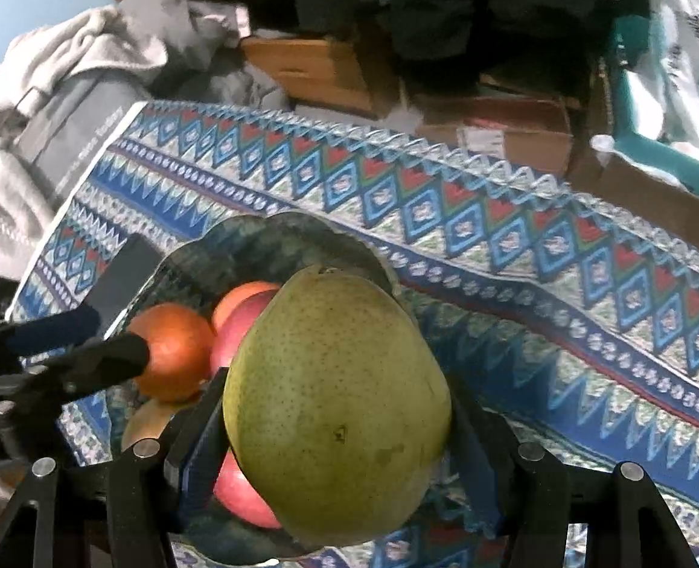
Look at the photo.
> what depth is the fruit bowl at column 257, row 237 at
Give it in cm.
31.7 cm
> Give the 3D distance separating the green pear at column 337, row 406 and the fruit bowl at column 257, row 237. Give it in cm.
26.3 cm
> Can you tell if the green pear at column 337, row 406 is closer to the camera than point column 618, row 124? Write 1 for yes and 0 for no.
1
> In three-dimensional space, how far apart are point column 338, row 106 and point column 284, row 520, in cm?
86.8 cm
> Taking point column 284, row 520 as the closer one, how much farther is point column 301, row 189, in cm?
23.2 cm
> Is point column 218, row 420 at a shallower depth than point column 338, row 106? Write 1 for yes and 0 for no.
1
